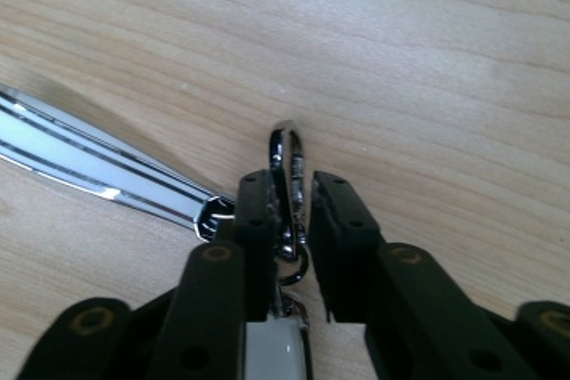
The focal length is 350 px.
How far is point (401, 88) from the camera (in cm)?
11.5
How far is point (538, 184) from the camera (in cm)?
11.8
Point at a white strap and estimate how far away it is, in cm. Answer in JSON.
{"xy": [83, 168], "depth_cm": 10.0}
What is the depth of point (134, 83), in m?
0.115
